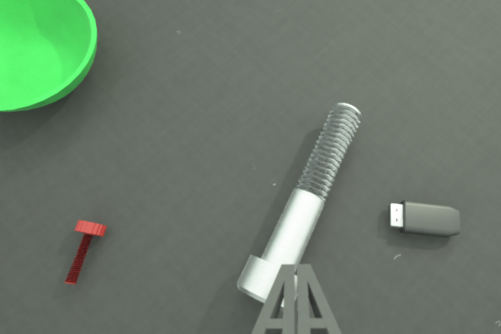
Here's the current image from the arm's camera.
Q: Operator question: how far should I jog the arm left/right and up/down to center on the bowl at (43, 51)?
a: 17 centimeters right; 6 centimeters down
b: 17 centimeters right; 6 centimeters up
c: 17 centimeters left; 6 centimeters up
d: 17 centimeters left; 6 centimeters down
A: c
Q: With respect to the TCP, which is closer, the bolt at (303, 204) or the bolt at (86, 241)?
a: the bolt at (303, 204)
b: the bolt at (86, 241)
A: a
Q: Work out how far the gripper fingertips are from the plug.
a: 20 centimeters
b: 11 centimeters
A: b
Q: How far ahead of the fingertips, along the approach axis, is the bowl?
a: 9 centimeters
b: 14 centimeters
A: b
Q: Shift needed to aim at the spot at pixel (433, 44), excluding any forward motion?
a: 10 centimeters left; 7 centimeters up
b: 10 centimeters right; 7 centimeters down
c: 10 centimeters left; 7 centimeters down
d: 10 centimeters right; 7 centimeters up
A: d
